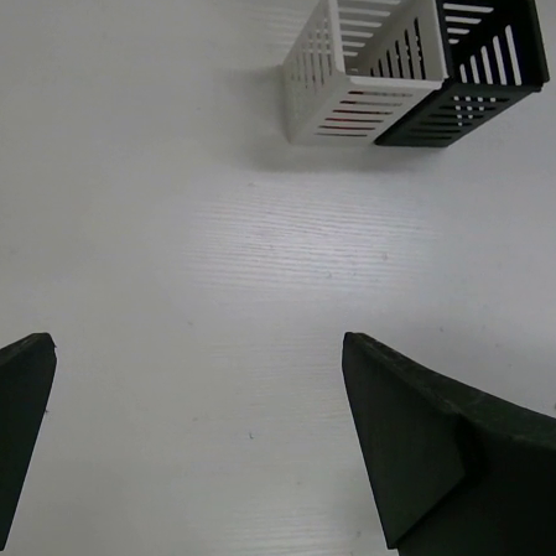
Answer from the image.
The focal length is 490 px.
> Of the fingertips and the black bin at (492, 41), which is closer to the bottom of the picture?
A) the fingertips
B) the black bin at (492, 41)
A) the fingertips
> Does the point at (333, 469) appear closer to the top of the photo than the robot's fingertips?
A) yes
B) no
B) no
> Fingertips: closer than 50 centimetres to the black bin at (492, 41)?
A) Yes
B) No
A) Yes
